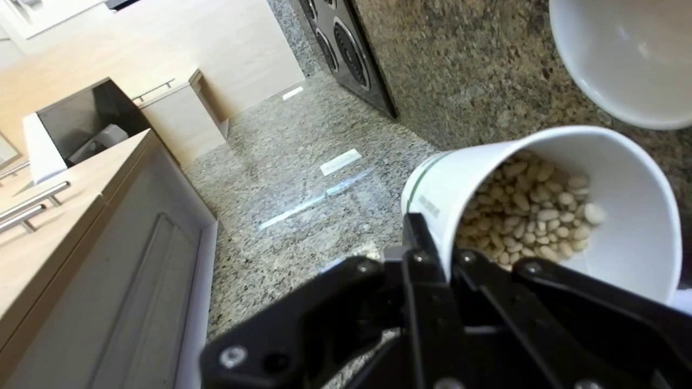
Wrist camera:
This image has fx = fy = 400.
lens-to-cup at (x=630, y=229) distance: 16.8 cm.
spatial distance point (x=53, y=132) to point (x=161, y=101): 70.3 cm.
depth of point (x=161, y=101): 189.9 cm.
